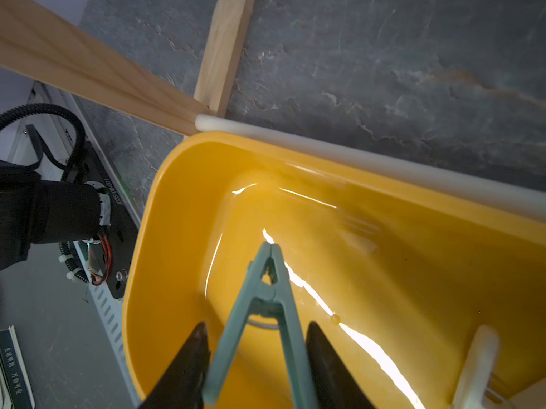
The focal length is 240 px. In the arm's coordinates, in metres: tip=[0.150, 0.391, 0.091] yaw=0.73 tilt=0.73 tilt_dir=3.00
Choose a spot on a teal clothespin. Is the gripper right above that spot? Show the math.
Teal clothespin: at (265, 300)
Where the gripper would land: (256, 338)
Offset right in the picture ≈ 0.008 m
Offset up in the picture ≈ 0.017 m
Picture right, in the arm's axes = (cos(yaw), sin(yaw)) = (cos(0.73), sin(0.73)) = (0.745, 0.667)
Picture up, in the arm's axes = (-sin(yaw), cos(yaw)) = (-0.667, 0.745)
Move = offset right · picture right + offset up · picture up = 0.008 · (0.745, 0.667) + 0.017 · (-0.667, 0.745) = (-0.005, 0.018) m
Target = tip + move = (0.150, 0.391) + (-0.005, 0.018) = (0.145, 0.409) m
Length of the move = √((-0.005)² + 0.018²) = 0.019 m
Lined up (within 0.02 m)? 0.019 < 0.02, so yes
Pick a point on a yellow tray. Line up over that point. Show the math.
Yellow tray: at (413, 264)
Where the gripper would land: (256, 338)
Offset right in the picture ≈ 0.057 m
Offset up in the picture ≈ 0.022 m
Picture right, in the arm's axes = (cos(yaw), sin(yaw)) = (cos(0.73), sin(0.73)) = (0.745, 0.667)
Picture up, in the arm's axes = (-sin(yaw), cos(yaw)) = (-0.667, 0.745)
Move = offset right · picture right + offset up · picture up = 0.057 · (0.745, 0.667) + 0.022 · (-0.667, 0.745) = (0.028, 0.054) m
Target = tip + move = (0.150, 0.391) + (0.028, 0.054) = (0.178, 0.445) m
Length of the move = √(0.028² + 0.054²) = 0.061 m
Lined up before the move (within 0.02 m)? 0.061 ≥ 0.02, so no
